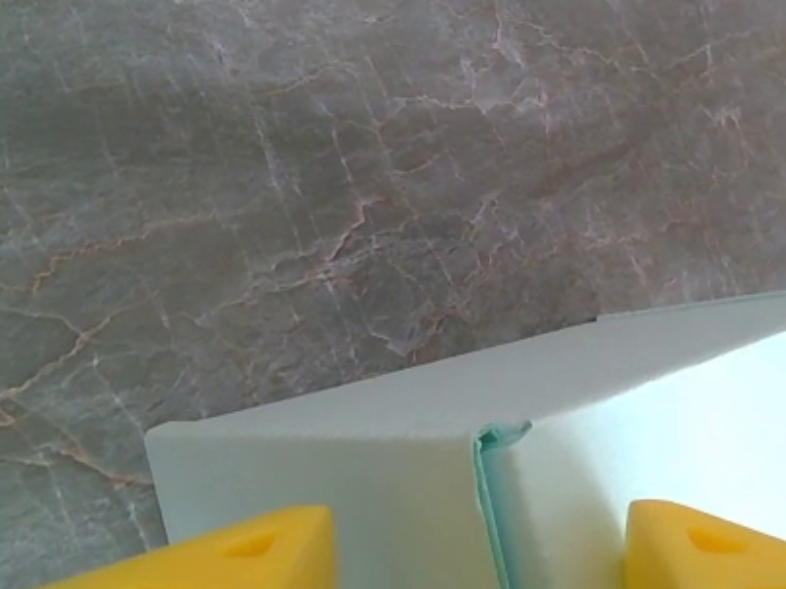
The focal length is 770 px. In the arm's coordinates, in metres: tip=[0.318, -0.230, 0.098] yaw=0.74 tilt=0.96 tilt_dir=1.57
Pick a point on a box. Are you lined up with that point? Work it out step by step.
Box: pixel (689, 433)
Where the gripper would land if lowered vertically: (474, 541)
Error right in the image ≈ 0.031 m
Error up in the image ≈ 0.012 m
Image right, in the arm's axes = (cos(yaw), sin(yaw)) = (cos(0.74), sin(0.74)) = (0.738, 0.674)
Image up, in the arm's axes = (-sin(yaw), cos(yaw)) = (-0.674, 0.738)
Move = error right × image right + error up × image up = 0.031 × (0.738, 0.674) + 0.012 × (-0.674, 0.738) = (0.015, 0.030) m
Target = tip + move = (0.318, -0.230) + (0.015, 0.030) = (0.333, -0.200) m
Length of the move = √(0.015² + 0.030²) = 0.034 m
Lined up (within 0.02 m)? 0.034 ≥ 0.02, so no
